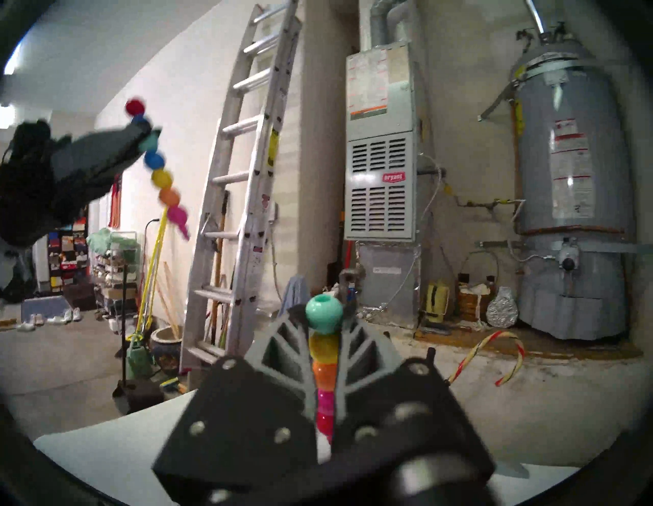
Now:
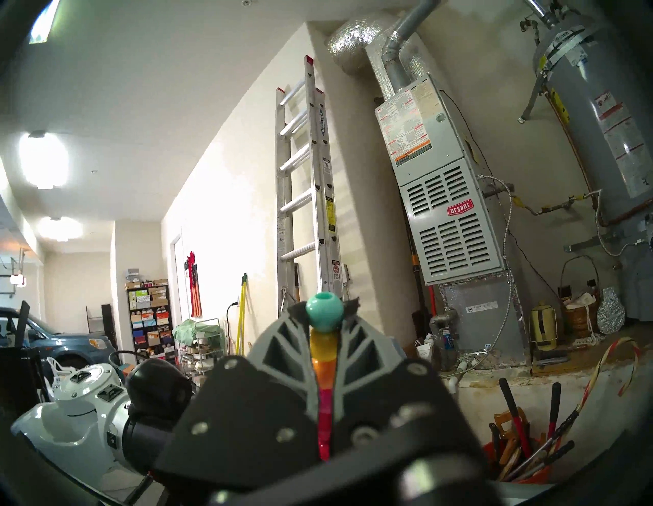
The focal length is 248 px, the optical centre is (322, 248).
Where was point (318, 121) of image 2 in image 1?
[287, 49]
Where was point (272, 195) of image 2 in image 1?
[218, 112]
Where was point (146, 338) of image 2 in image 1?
[60, 242]
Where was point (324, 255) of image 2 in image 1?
[256, 188]
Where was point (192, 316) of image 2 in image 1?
[109, 226]
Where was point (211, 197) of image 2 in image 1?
[153, 100]
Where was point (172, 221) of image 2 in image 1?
[108, 116]
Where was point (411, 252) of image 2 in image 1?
[340, 206]
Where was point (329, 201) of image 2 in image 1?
[274, 134]
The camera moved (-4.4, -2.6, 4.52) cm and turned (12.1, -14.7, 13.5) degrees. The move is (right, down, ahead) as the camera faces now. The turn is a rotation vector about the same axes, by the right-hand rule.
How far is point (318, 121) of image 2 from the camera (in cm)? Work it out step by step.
Match in image 1: (287, 49)
Lens distortion: too large to triangulate
Estimated depth ≈ 146.0 cm
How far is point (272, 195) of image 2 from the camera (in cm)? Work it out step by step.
Match in image 1: (218, 112)
Lens distortion: too large to triangulate
Estimated depth ≈ 196.8 cm
